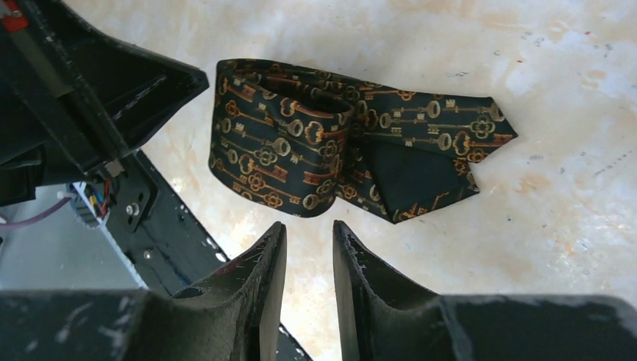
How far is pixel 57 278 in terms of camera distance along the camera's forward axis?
47.0 cm

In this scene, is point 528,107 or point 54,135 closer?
point 54,135

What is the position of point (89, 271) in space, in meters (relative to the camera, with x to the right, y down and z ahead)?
(-0.294, 0.117, 0.421)

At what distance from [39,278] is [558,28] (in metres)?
0.680

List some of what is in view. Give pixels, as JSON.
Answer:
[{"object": "tie", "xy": [330, 153]}]

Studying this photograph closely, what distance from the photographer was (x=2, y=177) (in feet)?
0.874

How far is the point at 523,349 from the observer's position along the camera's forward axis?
30 mm

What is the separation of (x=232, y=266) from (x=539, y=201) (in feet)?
0.543

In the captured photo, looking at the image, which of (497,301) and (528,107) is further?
(528,107)

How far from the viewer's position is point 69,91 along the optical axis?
0.148 m

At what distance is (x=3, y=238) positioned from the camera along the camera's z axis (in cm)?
55.4

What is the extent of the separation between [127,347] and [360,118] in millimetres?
194

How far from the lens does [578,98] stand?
16.3 cm

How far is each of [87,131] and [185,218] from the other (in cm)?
16.1

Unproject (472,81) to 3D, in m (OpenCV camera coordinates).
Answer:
(0.086, -0.055, 0.184)

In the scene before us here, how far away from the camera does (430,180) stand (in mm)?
199

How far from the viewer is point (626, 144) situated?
156 mm

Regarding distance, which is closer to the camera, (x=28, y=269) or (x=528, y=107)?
(x=528, y=107)
